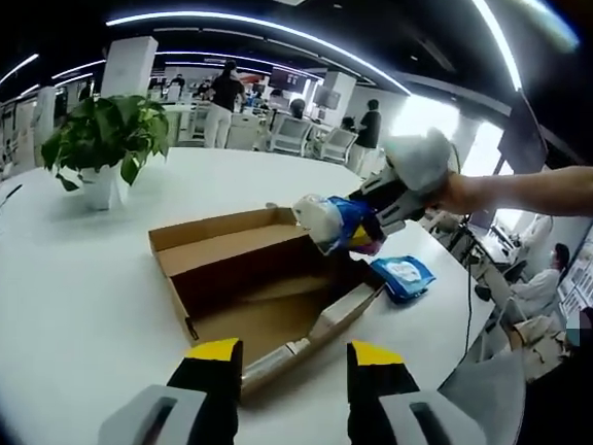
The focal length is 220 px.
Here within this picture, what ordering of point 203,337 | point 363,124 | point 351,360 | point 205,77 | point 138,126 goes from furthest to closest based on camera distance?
point 205,77 > point 363,124 > point 138,126 > point 203,337 > point 351,360

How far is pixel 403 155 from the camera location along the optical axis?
219 mm

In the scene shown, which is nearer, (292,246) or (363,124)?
(292,246)

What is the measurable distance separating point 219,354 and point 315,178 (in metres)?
0.904

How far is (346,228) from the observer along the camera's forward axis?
0.878 feet

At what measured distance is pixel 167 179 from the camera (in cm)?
60.0

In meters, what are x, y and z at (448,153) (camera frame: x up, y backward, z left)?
(0.083, -0.197, -0.175)

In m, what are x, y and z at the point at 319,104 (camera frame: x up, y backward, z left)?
(1.988, -3.248, -0.387)

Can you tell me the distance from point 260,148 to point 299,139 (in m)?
0.676

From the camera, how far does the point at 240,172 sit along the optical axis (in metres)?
0.778

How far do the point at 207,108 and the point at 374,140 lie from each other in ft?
8.293

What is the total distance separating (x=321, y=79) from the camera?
17.001ft

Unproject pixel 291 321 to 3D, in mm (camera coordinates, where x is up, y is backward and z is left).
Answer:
(-155, -314, 7)

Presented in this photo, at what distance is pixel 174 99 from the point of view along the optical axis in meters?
3.793

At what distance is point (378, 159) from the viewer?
404.6 centimetres

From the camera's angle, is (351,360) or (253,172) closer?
(351,360)

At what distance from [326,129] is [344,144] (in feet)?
1.119

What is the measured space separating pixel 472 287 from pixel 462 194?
596 mm

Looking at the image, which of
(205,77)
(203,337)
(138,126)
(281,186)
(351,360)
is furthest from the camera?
(205,77)

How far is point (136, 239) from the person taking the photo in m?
0.360

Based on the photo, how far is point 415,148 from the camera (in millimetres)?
212

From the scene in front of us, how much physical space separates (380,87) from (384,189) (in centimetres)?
594.4
